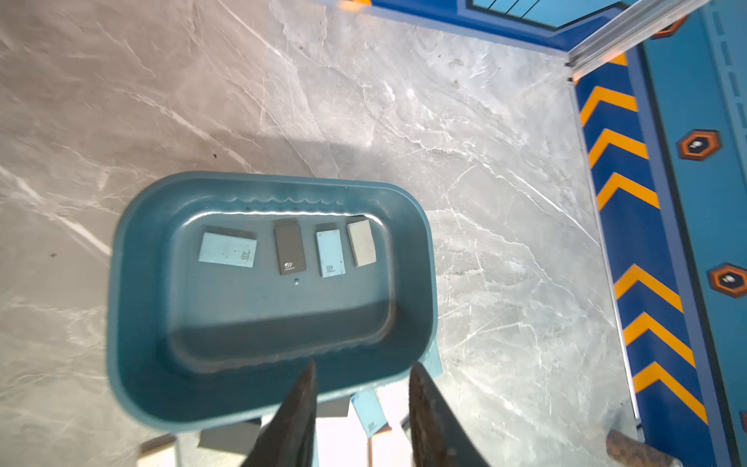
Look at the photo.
[request] Would turning the camera left reduce the error in centring the pale blue rectangular rubber eraser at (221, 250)?
[reply] Yes
[request] If the gripper needs to reach the pale blue rectangular rubber eraser, does it go right or left from the camera's viewpoint?
[reply] Left
